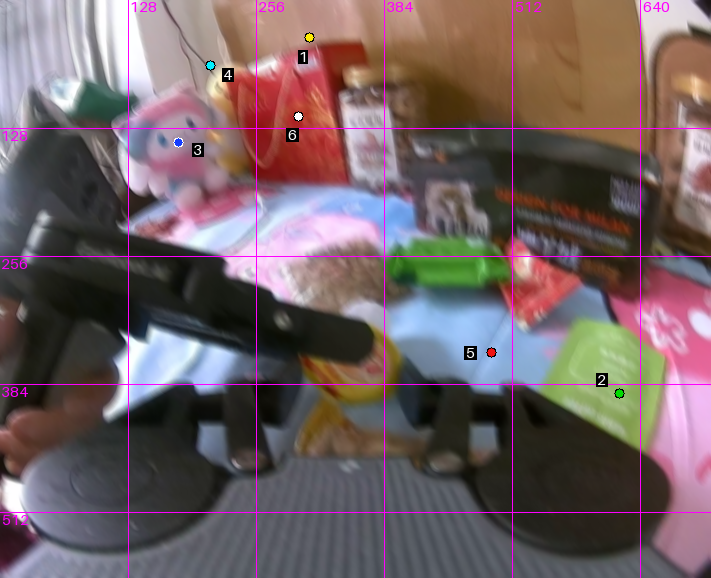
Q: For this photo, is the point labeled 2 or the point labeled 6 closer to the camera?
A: The point labeled 2
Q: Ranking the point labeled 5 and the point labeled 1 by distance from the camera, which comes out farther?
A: The point labeled 1
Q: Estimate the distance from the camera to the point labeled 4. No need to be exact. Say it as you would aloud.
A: Sixty-two centimetres
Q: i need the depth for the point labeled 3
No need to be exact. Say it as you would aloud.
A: Forty-three centimetres
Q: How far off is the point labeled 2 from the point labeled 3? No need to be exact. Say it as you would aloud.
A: Fifty-seven centimetres
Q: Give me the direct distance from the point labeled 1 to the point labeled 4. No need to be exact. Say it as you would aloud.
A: Thirty-four centimetres
